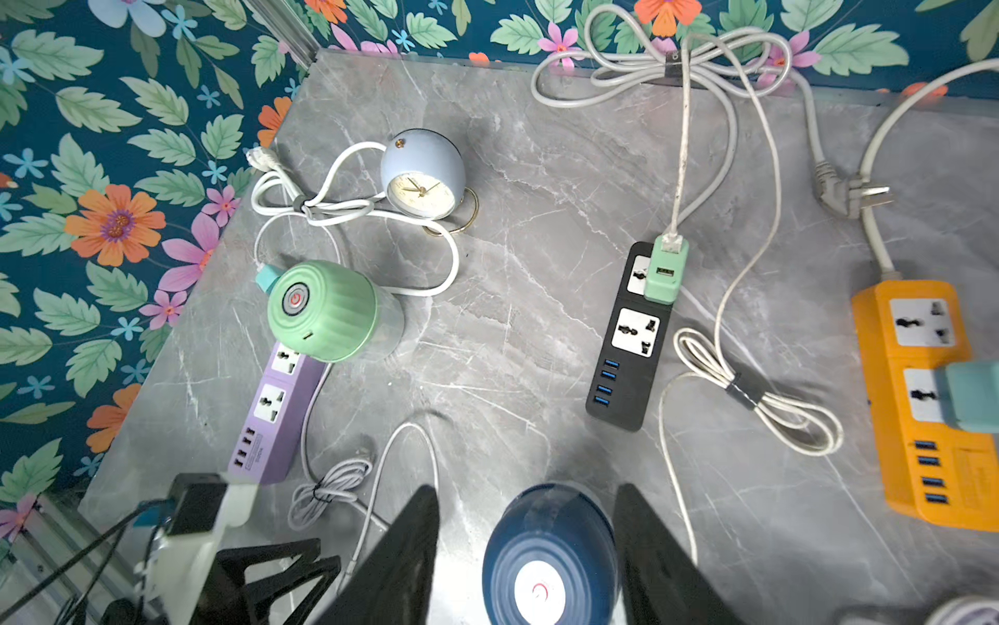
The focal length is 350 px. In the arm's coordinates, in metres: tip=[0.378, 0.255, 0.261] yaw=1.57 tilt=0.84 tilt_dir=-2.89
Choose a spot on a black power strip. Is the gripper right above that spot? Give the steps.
Black power strip: at (629, 336)
Going straight down, the gripper lands at: (588, 458)
Error right in the image ~ 0.045 m
Error up in the image ~ 0.096 m
Image right, in the arm's axes = (cos(yaw), sin(yaw)) = (cos(1.57), sin(1.57)) = (0.001, 1.000)
Image up, in the arm's axes = (-sin(yaw), cos(yaw)) = (-1.000, 0.001)
Move = error right * image right + error up * image up = 0.045 * (0.001, 1.000) + 0.096 * (-1.000, 0.001) = (-0.096, 0.045) m
Goal = tip + move = (0.378, 0.255) + (-0.096, 0.045) = (0.282, 0.300) m
Distance to move = sqrt((-0.096)**2 + 0.045**2) = 0.106 m
Lined up (within 0.02 m)? 0.106 >= 0.02, so no
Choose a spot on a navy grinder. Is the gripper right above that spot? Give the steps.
Navy grinder: at (549, 557)
Going straight down, the gripper lands at: (588, 458)
Error right in the image ~ -0.017 m
Error up in the image ~ -0.045 m
Image right, in the arm's axes = (cos(yaw), sin(yaw)) = (cos(1.57), sin(1.57)) = (0.001, 1.000)
Image up, in the arm's axes = (-sin(yaw), cos(yaw)) = (-1.000, 0.001)
Move = error right * image right + error up * image up = -0.017 * (0.001, 1.000) + (-0.045) * (-1.000, 0.001) = (0.045, -0.017) m
Goal = tip + move = (0.378, 0.255) + (0.045, -0.017) = (0.423, 0.238) m
Distance to move = sqrt(0.045**2 + (-0.017)**2) = 0.048 m
Lined up (within 0.02 m)? 0.048 >= 0.02, so no
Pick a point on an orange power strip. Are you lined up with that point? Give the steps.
Orange power strip: at (929, 400)
Going straight down, the gripper lands at: (588, 458)
Error right in the image ~ 0.239 m
Error up in the image ~ 0.041 m
Image right, in the arm's axes = (cos(yaw), sin(yaw)) = (cos(1.57), sin(1.57)) = (0.001, 1.000)
Image up, in the arm's axes = (-sin(yaw), cos(yaw)) = (-1.000, 0.001)
Move = error right * image right + error up * image up = 0.239 * (0.001, 1.000) + 0.041 * (-1.000, 0.001) = (-0.041, 0.239) m
Goal = tip + move = (0.378, 0.255) + (-0.041, 0.239) = (0.337, 0.494) m
Distance to move = sqrt((-0.041)**2 + 0.239**2) = 0.242 m
Lined up (within 0.02 m)? 0.242 >= 0.02, so no
